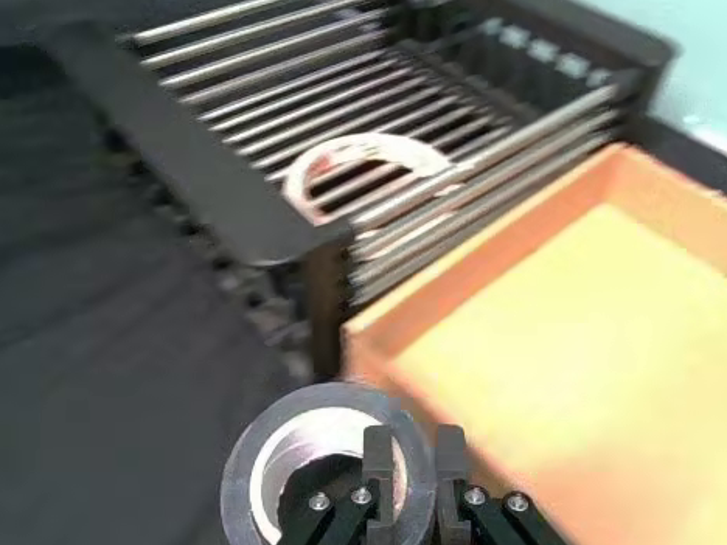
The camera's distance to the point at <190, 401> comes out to 26.8cm.
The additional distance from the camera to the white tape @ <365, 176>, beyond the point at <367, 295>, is 9.9cm.
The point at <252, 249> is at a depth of 20.9cm.
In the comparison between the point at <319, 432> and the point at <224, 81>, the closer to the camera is the point at <319, 432>.
